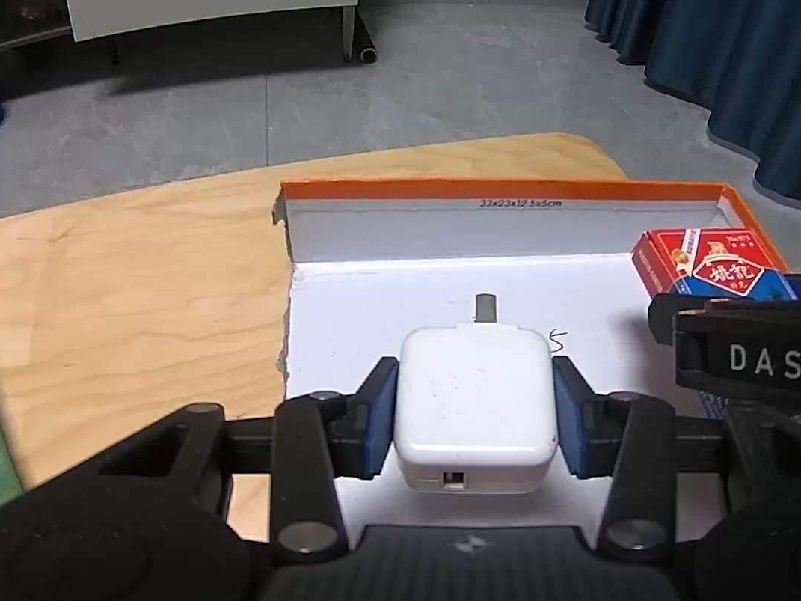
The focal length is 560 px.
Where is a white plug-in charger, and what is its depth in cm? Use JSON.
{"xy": [475, 406], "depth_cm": 12.8}
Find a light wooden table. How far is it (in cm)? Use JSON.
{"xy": [103, 272], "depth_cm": 24.2}
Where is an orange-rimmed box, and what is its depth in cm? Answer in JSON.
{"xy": [499, 185], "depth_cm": 25.8}
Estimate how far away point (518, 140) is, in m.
0.373
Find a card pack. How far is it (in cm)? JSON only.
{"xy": [709, 264], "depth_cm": 20.2}
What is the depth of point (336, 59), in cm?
123.3
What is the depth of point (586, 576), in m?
0.053
